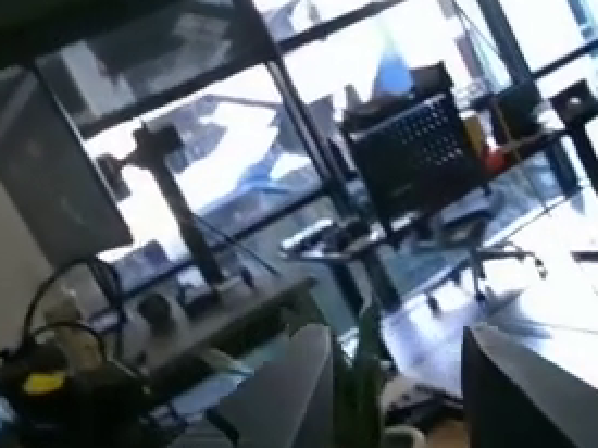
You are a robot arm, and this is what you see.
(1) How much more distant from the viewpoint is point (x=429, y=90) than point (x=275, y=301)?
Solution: Approximately 142cm
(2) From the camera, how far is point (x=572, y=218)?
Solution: Approximately 398cm
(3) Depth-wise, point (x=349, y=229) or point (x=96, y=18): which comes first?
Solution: Point (x=349, y=229)
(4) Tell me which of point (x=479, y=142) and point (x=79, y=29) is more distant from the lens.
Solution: Point (x=79, y=29)
